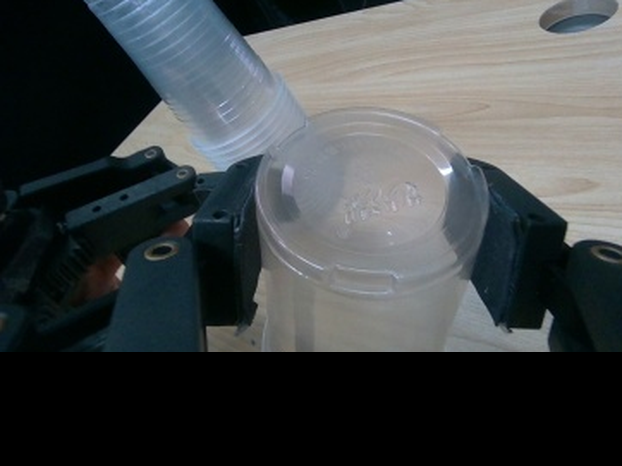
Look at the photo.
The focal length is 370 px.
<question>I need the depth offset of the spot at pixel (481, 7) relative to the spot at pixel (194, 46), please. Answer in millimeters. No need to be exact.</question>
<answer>159 millimetres</answer>
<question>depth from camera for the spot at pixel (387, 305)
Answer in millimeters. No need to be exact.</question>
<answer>75 millimetres</answer>
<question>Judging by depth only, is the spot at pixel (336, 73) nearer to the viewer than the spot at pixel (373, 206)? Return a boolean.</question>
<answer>false</answer>
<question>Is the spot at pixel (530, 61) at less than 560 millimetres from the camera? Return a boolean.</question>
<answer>true</answer>
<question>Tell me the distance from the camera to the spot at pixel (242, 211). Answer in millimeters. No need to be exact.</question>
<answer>77 millimetres</answer>
